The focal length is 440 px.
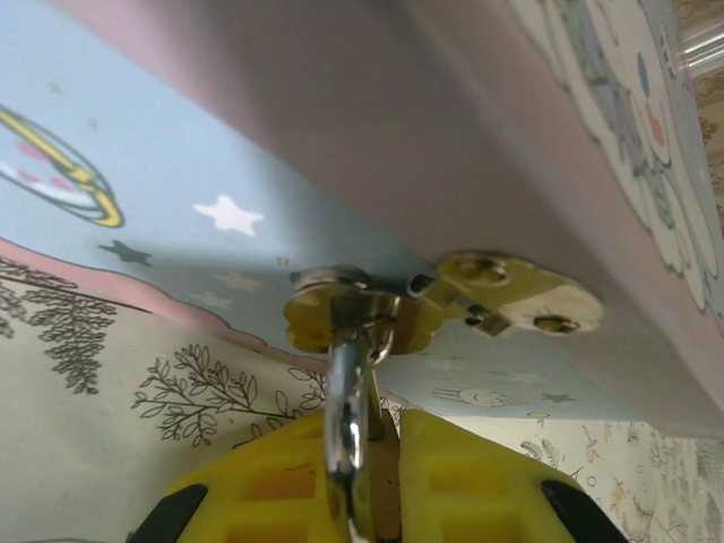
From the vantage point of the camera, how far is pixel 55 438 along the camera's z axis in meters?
0.07

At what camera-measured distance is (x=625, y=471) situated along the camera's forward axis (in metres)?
0.24

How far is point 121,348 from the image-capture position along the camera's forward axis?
7.6 cm

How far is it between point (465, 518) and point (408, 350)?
2.9cm

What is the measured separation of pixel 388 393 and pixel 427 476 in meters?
0.05

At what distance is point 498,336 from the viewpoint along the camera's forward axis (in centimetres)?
6.9

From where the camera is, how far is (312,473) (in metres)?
0.07

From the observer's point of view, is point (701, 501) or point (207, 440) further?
point (701, 501)

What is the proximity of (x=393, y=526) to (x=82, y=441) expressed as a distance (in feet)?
0.17

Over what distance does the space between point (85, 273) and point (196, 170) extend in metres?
0.04

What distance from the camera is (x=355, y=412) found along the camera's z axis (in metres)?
0.06

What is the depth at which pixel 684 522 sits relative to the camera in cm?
30.6

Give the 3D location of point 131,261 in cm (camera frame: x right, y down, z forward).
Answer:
(-3.4, -0.2, 6.4)

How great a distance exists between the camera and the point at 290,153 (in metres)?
0.04

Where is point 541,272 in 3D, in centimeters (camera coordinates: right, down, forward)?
(2.1, 0.0, 5.2)

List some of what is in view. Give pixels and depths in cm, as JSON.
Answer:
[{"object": "padlock", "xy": [345, 413], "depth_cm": 6.2}, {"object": "pale blue tin", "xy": [170, 147], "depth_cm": 4.2}]

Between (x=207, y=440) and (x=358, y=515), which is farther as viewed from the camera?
(x=207, y=440)
